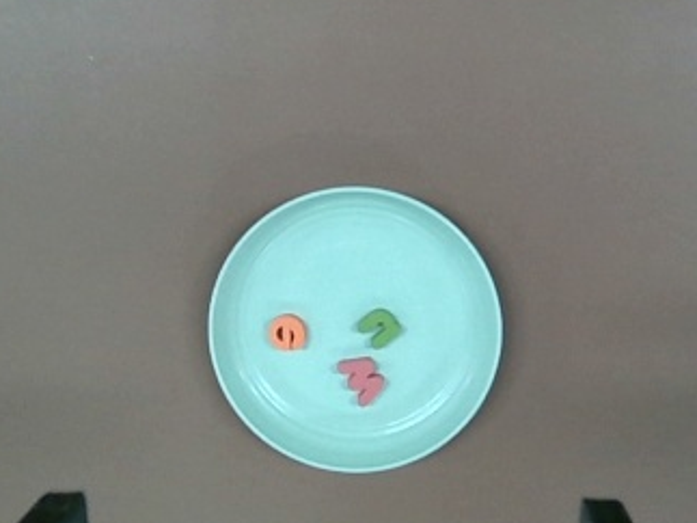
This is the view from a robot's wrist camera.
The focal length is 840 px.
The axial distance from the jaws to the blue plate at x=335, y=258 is 0.414 m.
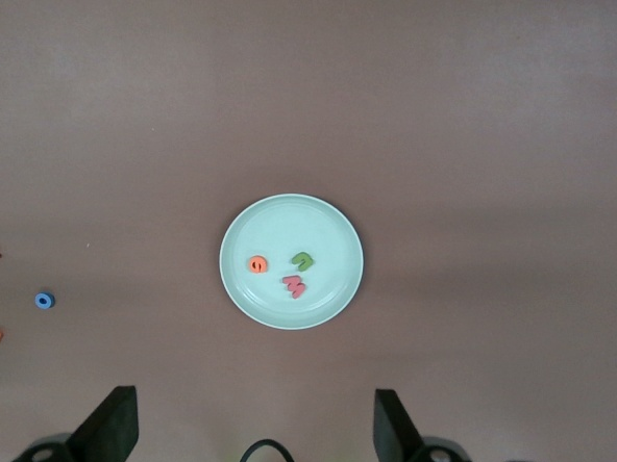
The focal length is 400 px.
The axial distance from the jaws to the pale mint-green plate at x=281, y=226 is 0.407 m.
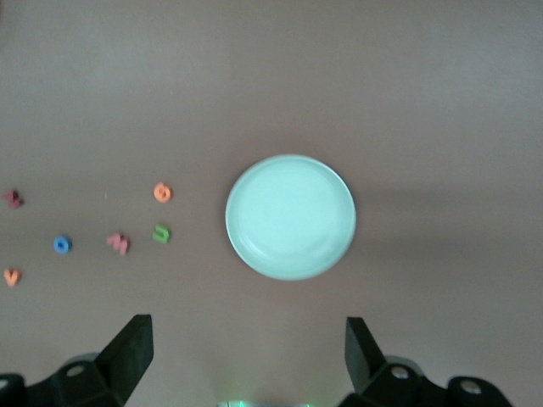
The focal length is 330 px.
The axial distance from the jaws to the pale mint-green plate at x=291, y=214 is 0.361 m.
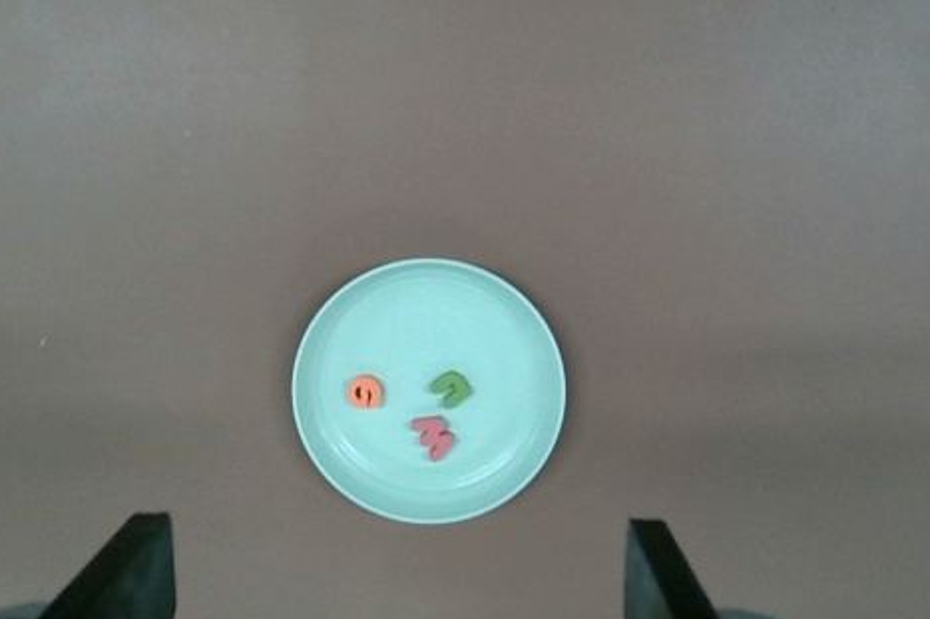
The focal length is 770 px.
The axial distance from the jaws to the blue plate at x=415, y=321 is 0.407 m.
